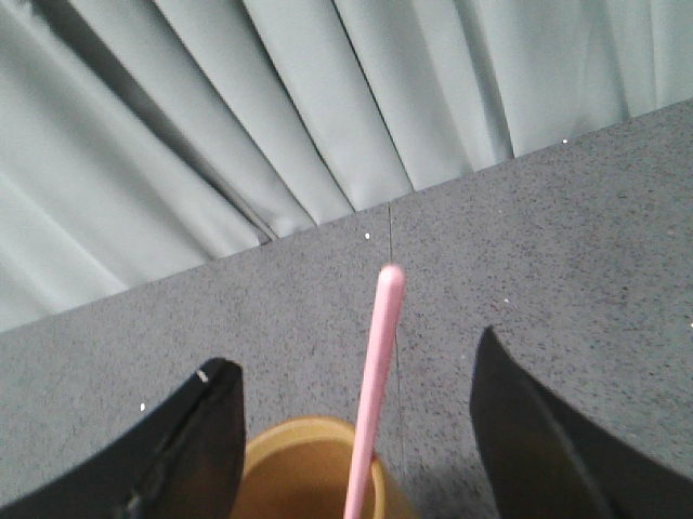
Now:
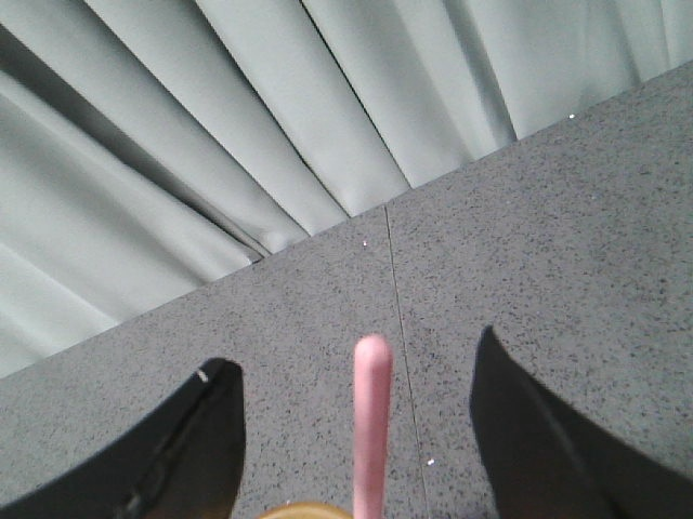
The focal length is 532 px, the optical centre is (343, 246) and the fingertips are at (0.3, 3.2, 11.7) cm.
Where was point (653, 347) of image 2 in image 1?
[610, 342]
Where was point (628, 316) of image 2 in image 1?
[592, 315]
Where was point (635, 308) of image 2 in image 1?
[598, 309]
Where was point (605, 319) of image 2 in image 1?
[572, 316]
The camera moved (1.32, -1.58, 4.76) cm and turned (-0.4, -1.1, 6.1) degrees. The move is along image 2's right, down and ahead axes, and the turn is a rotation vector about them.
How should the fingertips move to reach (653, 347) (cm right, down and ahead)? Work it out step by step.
Match in image 1: (610, 342)
Lens distortion: small
Without the rotation = (610, 342) rotated by (0.4, 1.1, -6.1) degrees = (631, 309)
Parallax in y = 309 - 347 = -38 px
Pixels from centre = 309 - 246 = 63 px
Depth = (focal length * move down - pixels from centre * move ahead) / parallax = (532 * (-1.58) - 63 * 4.76) / (-38) = (-840.56 - 299.88) / (-38) = -1140.44 / (-38) = 30.0 cm
Right of the camera ~ 17.3 cm
Down from the camera ~ 5.6 cm
From the fingertips = (right, down, depth) - fingertips = (17.3, 5.6, 30.0) - (0.3, 3.2, 11.7) = (17.0, 2.4, 18.3) cm
Is that point where the fingertips would close? no
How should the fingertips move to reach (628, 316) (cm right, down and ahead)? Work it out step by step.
Match in image 1: (592, 315)
Lens distortion: small
Without the rotation = (592, 315) rotated by (0.4, 1.1, -6.1) degrees = (610, 284)
Parallax in y = 284 - 316 = -32 px
Pixels from centre = 284 - 246 = 38 px
Depth = (focal length * move down - pixels from centre * move ahead) / parallax = (532 * (-1.58) - 38 * 4.76) / (-32) = (-840.56 - 180.88) / (-32) = -1021.44 / (-32) = 31.9 cm
Right of the camera ~ 16.9 cm
Down from the camera ~ 4.1 cm
From the fingertips = (right, down, depth) - fingertips = (16.9, 4.1, 31.9) - (0.3, 3.2, 11.7) = (16.6, 0.9, 20.2) cm
Is that point where the fingertips would close? no
